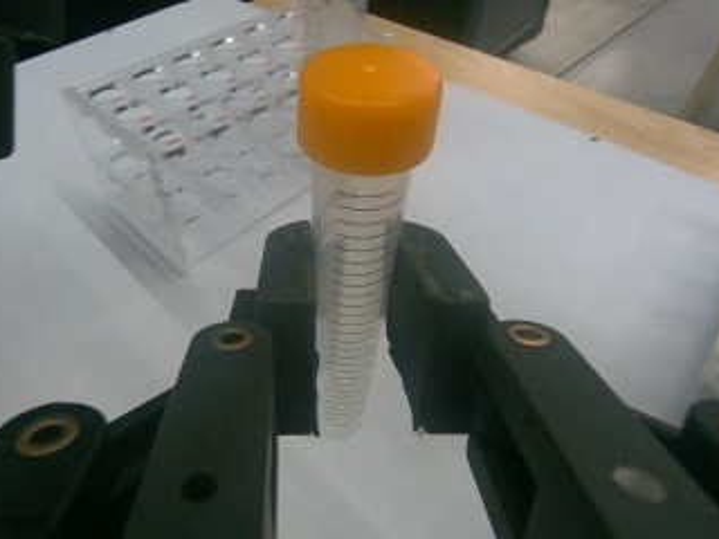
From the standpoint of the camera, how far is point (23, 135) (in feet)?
1.039

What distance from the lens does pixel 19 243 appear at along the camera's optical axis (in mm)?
251

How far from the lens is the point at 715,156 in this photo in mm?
364

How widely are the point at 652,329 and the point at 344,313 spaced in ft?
0.657

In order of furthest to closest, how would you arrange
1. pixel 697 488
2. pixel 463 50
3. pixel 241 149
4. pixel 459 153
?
pixel 463 50, pixel 459 153, pixel 241 149, pixel 697 488

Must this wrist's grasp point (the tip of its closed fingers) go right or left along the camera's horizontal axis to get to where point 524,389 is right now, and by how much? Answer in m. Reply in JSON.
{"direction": "right", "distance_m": 0.022}

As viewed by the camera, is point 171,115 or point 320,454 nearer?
point 320,454

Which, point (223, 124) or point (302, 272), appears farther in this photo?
point (223, 124)

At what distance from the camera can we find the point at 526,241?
0.270 m

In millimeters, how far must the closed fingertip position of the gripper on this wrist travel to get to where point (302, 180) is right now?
187

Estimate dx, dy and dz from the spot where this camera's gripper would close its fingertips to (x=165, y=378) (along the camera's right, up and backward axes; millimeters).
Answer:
(-82, -41, -91)

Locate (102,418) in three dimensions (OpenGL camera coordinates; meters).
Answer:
(-0.032, -0.018, -0.057)

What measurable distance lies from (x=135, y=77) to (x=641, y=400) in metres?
0.276

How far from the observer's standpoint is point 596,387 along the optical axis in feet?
0.211

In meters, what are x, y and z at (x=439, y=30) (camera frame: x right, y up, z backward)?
(0.228, 0.692, -1.432)

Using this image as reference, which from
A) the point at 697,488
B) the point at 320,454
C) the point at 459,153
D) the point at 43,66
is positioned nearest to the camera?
the point at 697,488

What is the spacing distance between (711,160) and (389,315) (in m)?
0.365

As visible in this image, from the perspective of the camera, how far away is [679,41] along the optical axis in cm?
207.4

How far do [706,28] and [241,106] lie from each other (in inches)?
103.45

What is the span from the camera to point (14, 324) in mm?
217

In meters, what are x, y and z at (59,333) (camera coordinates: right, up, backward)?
(-0.140, -0.030, -0.215)

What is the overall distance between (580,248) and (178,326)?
0.687ft

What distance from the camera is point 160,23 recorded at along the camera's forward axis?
44.3cm

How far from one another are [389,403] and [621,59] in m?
2.182

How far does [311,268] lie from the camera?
8.4 cm

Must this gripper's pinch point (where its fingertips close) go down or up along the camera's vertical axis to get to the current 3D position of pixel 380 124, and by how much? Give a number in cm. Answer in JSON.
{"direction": "up", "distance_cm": 2.4}

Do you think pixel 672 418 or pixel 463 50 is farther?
pixel 463 50
